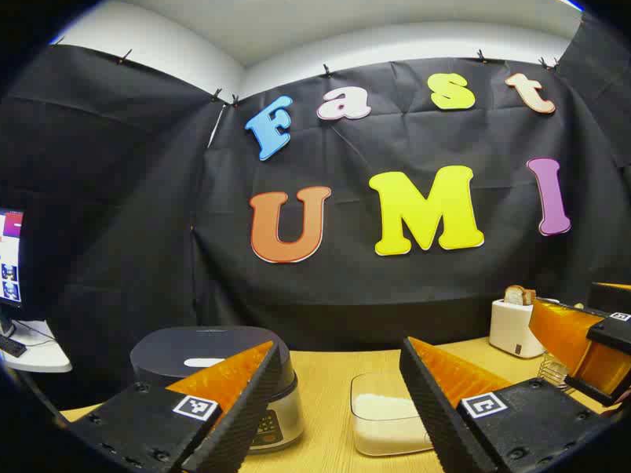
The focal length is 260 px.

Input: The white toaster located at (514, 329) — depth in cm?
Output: 40.4 centimetres
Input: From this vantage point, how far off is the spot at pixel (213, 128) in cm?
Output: 109.7 centimetres
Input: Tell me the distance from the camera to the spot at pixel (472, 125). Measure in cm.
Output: 61.7 centimetres
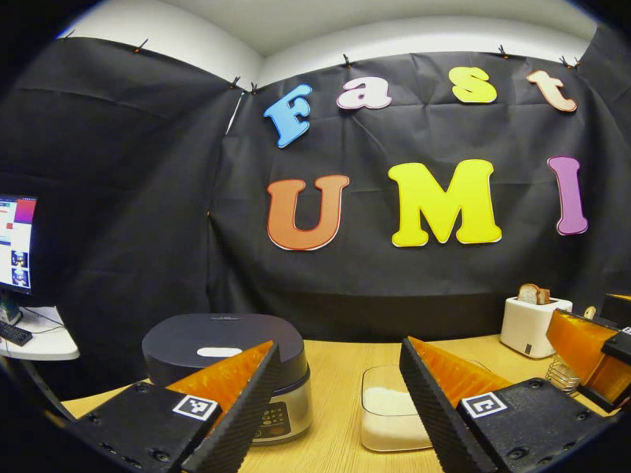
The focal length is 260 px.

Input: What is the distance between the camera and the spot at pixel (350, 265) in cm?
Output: 73.3 centimetres
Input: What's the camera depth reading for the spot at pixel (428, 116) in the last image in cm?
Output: 67.3 centimetres
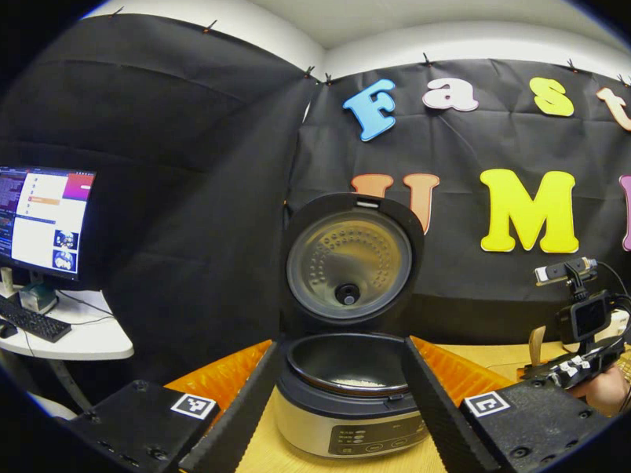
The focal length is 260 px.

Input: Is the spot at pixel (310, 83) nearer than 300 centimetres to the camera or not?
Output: Yep
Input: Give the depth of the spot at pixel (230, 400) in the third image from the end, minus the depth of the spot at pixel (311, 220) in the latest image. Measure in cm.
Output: -24.7 centimetres
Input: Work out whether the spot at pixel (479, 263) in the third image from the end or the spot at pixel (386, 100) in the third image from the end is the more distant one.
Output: The spot at pixel (386, 100) in the third image from the end
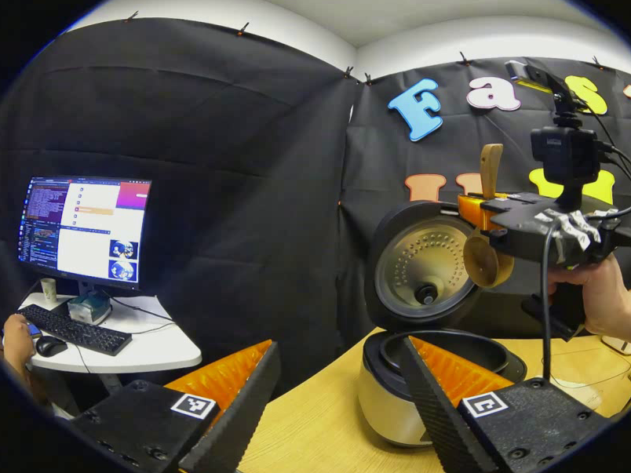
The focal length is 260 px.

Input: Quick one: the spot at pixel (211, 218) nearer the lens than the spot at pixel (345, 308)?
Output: Yep
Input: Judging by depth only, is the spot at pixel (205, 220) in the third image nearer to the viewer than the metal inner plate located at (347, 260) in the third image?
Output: Nope
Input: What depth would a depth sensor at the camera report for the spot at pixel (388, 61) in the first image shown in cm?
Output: 79.7 centimetres
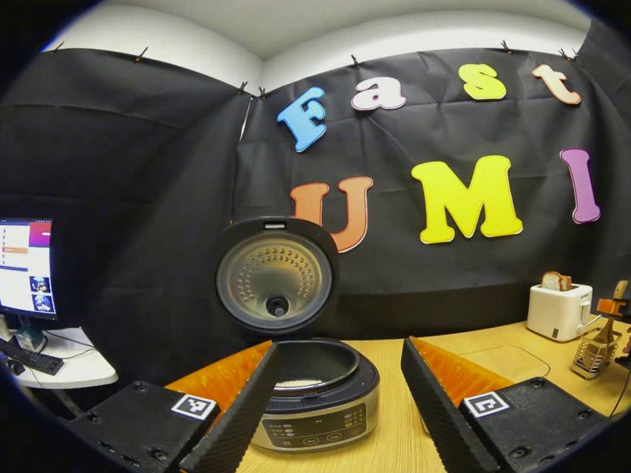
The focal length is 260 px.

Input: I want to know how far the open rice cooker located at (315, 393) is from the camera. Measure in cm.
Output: 21.7 centimetres
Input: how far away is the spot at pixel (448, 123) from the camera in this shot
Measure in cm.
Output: 65.8 centimetres
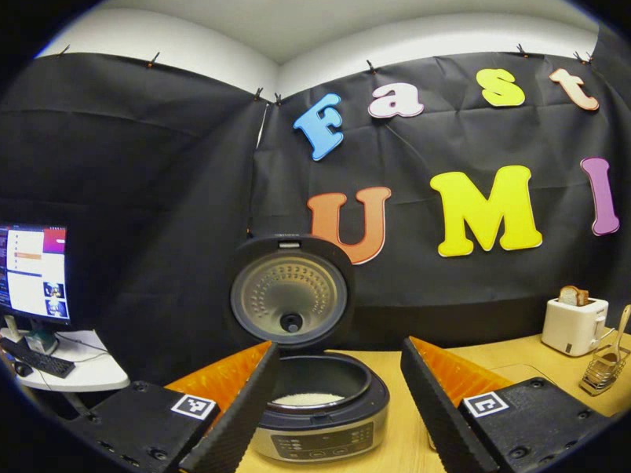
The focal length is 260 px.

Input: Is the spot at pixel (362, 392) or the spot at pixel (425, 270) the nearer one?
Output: The spot at pixel (362, 392)
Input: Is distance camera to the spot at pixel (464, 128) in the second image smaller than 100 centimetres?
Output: Yep
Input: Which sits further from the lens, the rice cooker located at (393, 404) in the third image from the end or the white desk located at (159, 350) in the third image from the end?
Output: The white desk
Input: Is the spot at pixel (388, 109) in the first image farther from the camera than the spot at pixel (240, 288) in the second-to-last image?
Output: Yep
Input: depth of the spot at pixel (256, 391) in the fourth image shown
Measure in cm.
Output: 9.5 centimetres
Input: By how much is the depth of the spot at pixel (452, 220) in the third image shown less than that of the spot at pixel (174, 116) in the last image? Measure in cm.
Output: 10.4 centimetres
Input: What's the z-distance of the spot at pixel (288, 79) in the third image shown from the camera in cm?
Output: 97.8 centimetres
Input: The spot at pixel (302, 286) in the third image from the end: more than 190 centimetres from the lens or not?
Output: Nope
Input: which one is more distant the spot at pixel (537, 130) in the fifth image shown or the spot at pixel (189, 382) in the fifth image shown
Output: The spot at pixel (537, 130) in the fifth image shown
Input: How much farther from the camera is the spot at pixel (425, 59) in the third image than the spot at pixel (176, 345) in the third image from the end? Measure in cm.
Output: 39.0 centimetres
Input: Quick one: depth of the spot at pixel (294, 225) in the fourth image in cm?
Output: 91.5 centimetres
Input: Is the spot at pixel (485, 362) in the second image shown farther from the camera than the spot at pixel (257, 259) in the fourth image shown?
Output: Nope
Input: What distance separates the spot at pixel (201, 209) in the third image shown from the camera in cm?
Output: 80.2 centimetres
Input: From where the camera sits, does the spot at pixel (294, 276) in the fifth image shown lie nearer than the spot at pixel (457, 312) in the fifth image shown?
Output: Yep
